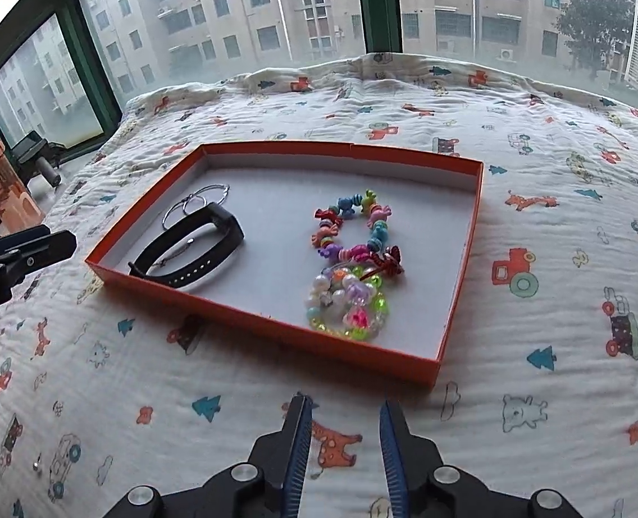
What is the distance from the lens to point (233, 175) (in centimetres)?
36.0

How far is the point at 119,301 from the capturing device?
25.9 cm

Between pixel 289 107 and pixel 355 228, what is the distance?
30.3cm

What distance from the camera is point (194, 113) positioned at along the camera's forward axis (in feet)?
1.781

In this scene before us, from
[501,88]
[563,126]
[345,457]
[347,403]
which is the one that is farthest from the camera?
[501,88]

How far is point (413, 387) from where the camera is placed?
166mm

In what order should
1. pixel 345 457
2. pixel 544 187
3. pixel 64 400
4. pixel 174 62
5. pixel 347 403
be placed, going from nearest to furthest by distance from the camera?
pixel 345 457 < pixel 347 403 < pixel 64 400 < pixel 544 187 < pixel 174 62

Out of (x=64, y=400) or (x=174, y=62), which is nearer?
(x=64, y=400)

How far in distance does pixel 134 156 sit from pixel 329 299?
468 millimetres

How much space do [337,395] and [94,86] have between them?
2.702ft

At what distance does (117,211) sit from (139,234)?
9.8 cm

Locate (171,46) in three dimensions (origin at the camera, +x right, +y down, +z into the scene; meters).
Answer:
(-0.296, -0.434, 0.549)

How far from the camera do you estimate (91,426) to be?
17.8 cm

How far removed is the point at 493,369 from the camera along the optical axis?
163 mm

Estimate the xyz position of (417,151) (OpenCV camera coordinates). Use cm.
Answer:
(8.1, -9.4, 27.8)

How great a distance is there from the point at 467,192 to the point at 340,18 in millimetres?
407

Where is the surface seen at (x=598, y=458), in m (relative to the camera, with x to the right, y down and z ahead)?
(0.143, 0.096, 0.110)

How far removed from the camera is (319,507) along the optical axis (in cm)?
13.0

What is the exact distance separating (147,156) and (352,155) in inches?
13.26

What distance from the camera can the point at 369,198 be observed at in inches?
10.22

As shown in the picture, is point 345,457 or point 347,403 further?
point 347,403

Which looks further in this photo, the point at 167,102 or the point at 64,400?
the point at 167,102

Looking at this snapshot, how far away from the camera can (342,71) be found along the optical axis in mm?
491
